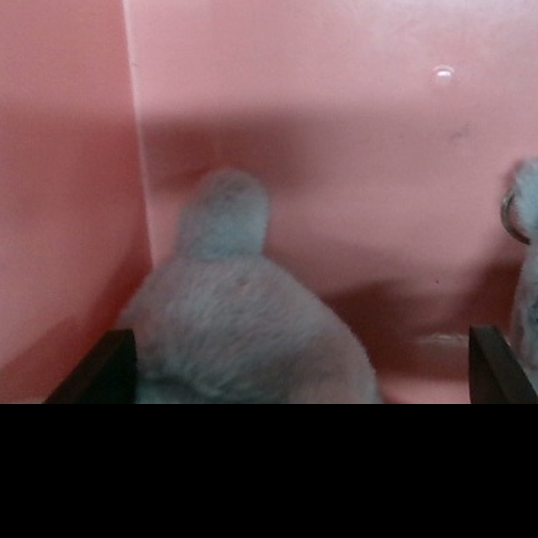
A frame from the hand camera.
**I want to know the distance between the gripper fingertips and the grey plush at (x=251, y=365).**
About 0.024 m.

